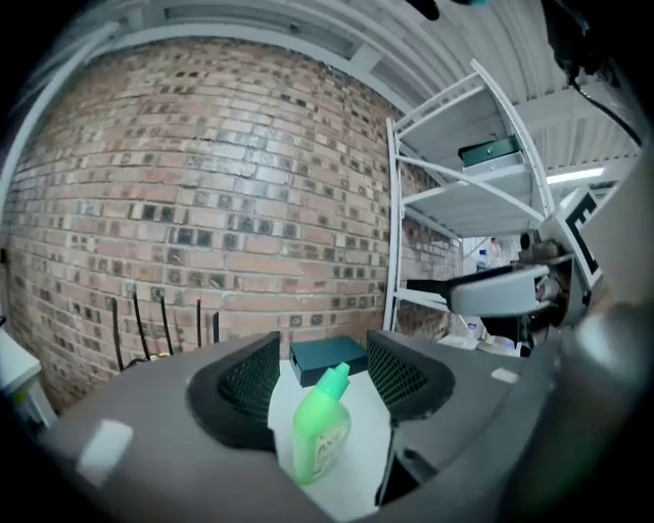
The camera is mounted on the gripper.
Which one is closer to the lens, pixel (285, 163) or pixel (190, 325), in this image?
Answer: pixel (190, 325)
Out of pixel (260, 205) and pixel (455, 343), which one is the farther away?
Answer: pixel (455, 343)
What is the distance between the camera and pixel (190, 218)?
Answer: 0.367 metres
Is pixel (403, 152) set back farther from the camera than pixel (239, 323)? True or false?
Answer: true
